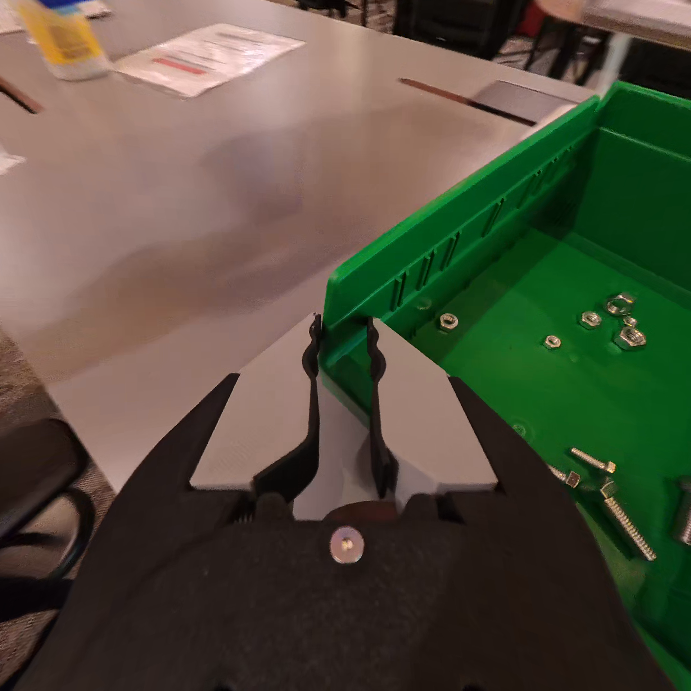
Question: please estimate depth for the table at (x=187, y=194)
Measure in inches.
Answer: 12.2 inches

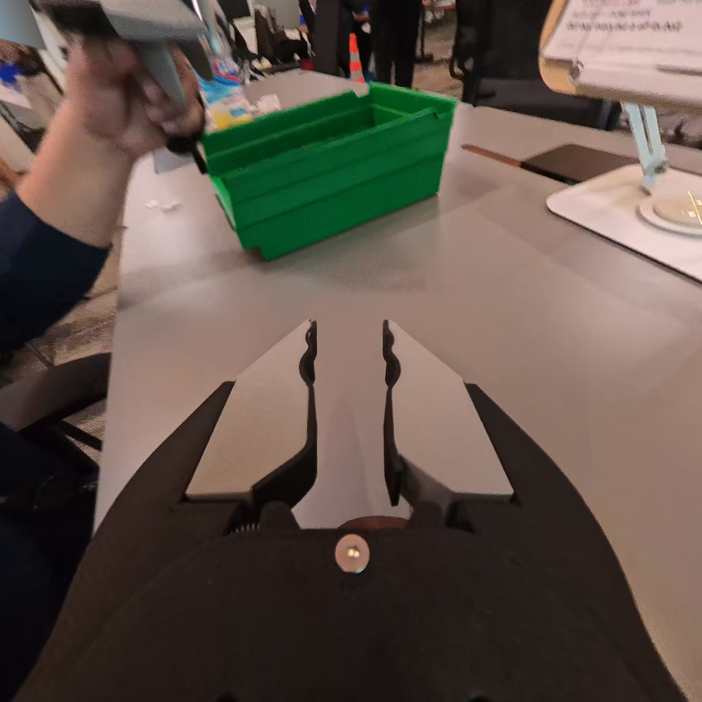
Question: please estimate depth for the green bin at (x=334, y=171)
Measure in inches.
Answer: 12.9 inches

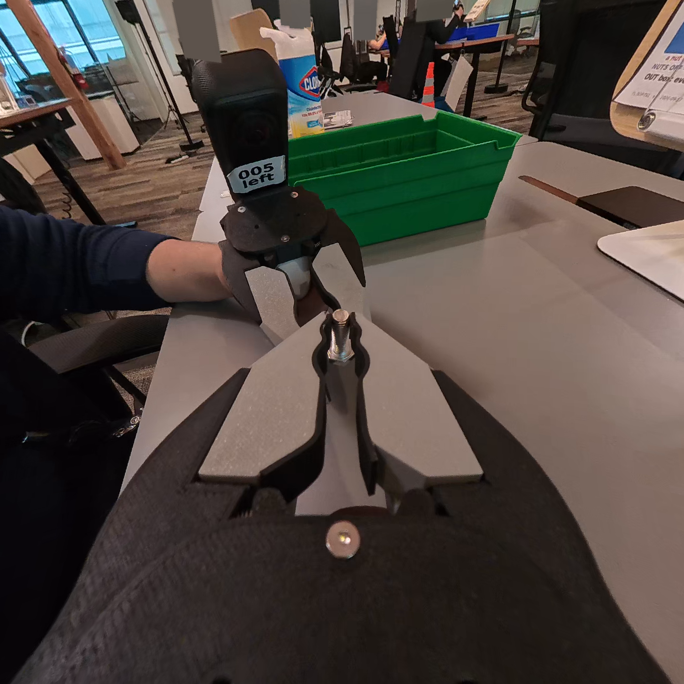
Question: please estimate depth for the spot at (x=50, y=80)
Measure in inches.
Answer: 160.7 inches

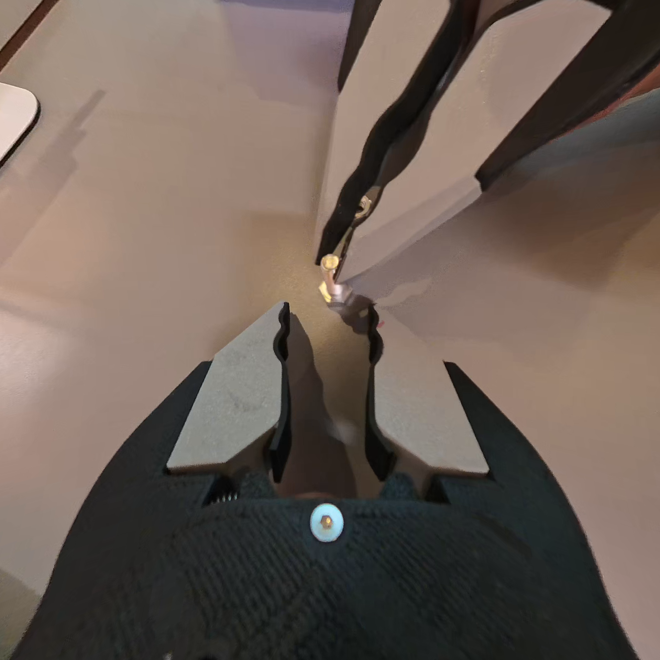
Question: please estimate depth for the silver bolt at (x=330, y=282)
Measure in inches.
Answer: 5.3 inches

